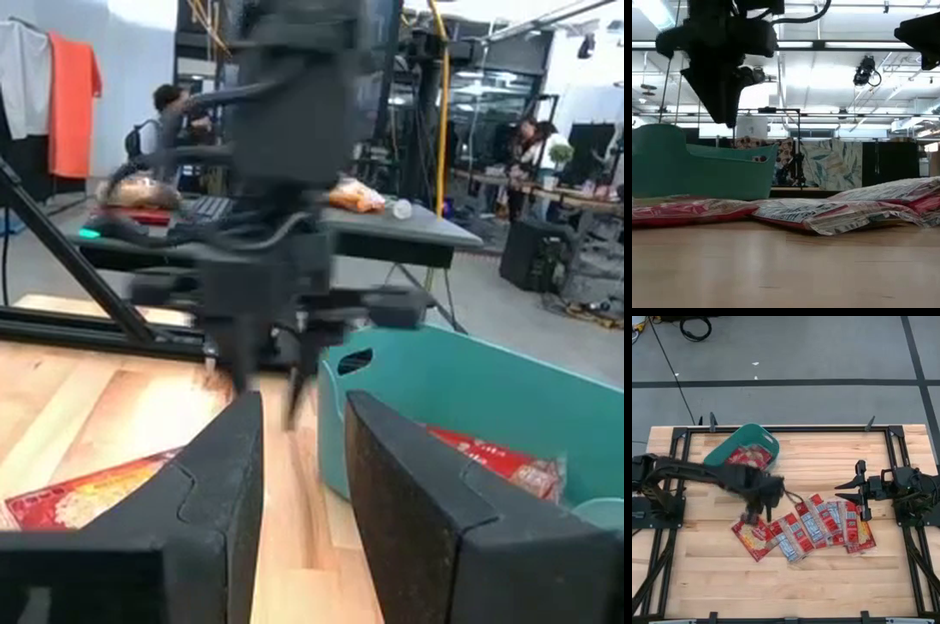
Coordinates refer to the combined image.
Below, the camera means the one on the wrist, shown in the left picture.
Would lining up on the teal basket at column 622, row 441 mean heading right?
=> yes
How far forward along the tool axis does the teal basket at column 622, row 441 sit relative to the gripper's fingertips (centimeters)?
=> 28.2 cm
